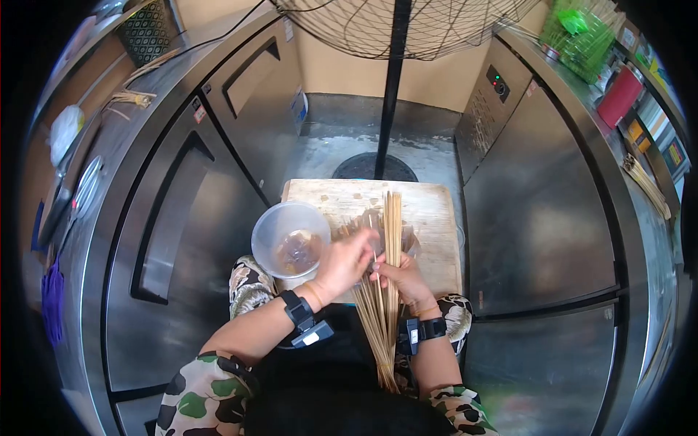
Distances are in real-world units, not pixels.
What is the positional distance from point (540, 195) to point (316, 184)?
2.071 feet

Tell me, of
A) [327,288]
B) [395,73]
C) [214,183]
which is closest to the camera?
[327,288]

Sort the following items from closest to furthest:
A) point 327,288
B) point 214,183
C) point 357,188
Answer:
point 327,288 < point 214,183 < point 357,188

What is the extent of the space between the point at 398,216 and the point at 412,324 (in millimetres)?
196

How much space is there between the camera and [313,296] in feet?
1.054

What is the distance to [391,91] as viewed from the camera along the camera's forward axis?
0.526 meters

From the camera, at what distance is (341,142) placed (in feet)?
3.835

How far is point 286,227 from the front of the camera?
536mm

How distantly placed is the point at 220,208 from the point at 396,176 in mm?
792

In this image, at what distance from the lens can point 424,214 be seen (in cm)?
60.1

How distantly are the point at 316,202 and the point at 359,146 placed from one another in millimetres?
681

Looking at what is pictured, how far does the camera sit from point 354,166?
41.96 inches

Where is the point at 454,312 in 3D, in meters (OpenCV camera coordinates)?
(0.190, 0.176, 0.388)

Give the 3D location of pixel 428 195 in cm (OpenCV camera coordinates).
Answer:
(20.2, -7.9, 61.9)

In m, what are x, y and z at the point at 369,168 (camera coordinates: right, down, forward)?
(0.054, -0.262, 1.056)

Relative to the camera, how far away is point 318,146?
1.162m

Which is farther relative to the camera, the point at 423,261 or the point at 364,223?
the point at 423,261

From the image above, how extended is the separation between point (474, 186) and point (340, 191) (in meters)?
0.578

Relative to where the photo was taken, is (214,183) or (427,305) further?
(214,183)

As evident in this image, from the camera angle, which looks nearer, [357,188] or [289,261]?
[289,261]

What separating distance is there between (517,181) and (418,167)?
66.6 centimetres

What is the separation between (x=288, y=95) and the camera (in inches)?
28.22

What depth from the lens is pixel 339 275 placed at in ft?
1.109
